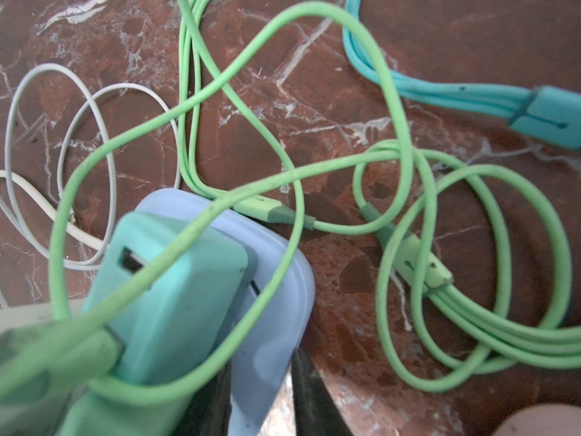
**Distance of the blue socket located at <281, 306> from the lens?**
It's roughly 3.7 in from the lens.

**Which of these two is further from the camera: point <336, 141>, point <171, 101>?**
That's point <171, 101>.

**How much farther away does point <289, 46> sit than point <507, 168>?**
Point <289, 46> sits 1.1 in further back.

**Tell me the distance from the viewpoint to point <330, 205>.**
Around 4.9 in.

